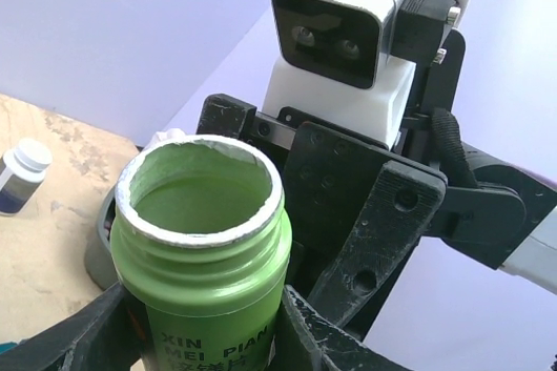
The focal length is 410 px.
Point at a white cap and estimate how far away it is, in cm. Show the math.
Pixel: (35, 152)
Endpoints: (19, 143), (47, 166)
Span in the image = √((47 − 19)² + (166 − 143)²) = 36 px
Real span ≈ 3.8 cm
Distance from the camera = focal length × real span ÷ span in the image = 410 × 3.8 ÷ 36 = 43.3 cm
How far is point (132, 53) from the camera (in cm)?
75.7
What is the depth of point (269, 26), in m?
0.86
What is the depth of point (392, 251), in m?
0.14
